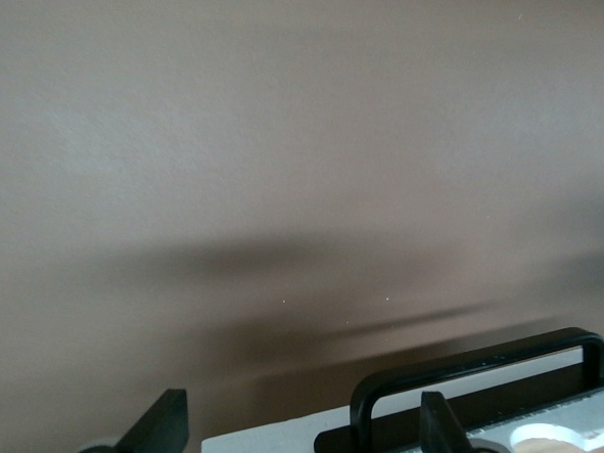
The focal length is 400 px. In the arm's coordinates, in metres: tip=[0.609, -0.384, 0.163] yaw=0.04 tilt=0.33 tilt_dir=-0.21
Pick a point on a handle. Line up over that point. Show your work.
Handle: at (393, 380)
Spot straight below the gripper: (252, 294)
Gap right in the image: about 0.055 m
Gap up in the image: about -0.016 m
Image right, in the arm's axes = (cos(yaw), sin(yaw)) = (cos(0.04), sin(0.04)) = (0.999, 0.040)
Image up, in the arm's axes = (-sin(yaw), cos(yaw)) = (-0.040, 0.999)
Move = gap right * image right + gap up * image up = 0.055 * (0.999, 0.040) + (-0.016) * (-0.040, 0.999) = (0.056, -0.014) m
Goal = tip + move = (0.609, -0.384) + (0.056, -0.014) = (0.665, -0.398) m
Distance to move = sqrt(0.056^2 + (-0.014)^2) = 0.058 m
Lined up already (within 0.02 m)? 0.058 >= 0.02, so no
